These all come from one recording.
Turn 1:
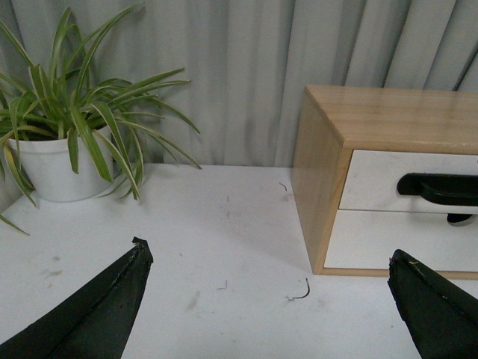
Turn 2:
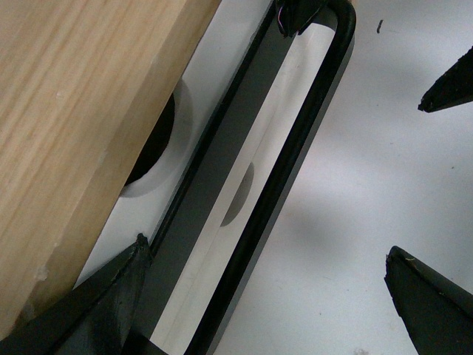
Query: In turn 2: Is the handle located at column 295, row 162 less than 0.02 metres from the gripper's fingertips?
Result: No.
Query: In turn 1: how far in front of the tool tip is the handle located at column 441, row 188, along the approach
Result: 0.199 metres.
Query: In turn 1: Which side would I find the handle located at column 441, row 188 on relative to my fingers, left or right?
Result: Right.
